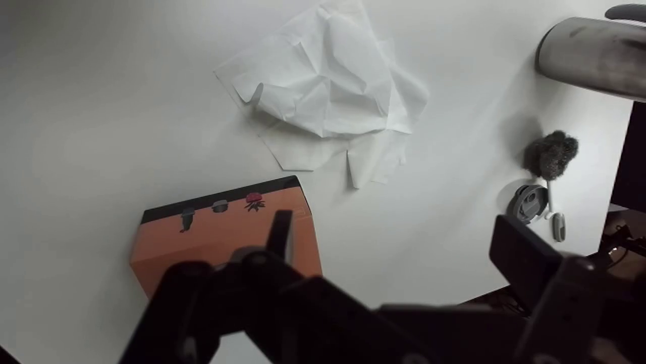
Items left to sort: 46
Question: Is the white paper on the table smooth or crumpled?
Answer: The white paper is crumpled.

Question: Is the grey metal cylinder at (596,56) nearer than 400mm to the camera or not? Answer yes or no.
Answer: no

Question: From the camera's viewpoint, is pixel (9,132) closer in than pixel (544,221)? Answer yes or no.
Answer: yes

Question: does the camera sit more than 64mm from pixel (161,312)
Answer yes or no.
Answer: yes

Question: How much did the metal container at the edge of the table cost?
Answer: I can't tell its price from the photo.

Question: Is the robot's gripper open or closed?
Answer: The gripper is open.

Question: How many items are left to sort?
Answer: 46 items

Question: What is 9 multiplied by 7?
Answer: 63

